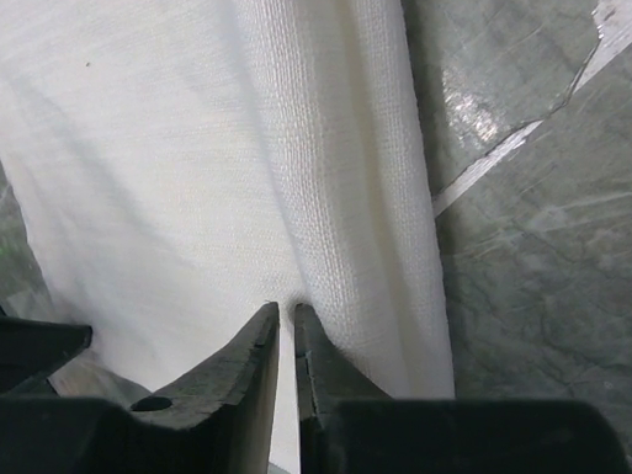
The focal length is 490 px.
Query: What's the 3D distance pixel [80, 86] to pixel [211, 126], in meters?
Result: about 0.076 m
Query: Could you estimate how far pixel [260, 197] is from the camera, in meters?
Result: about 0.149 m
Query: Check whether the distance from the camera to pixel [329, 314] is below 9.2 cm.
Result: no
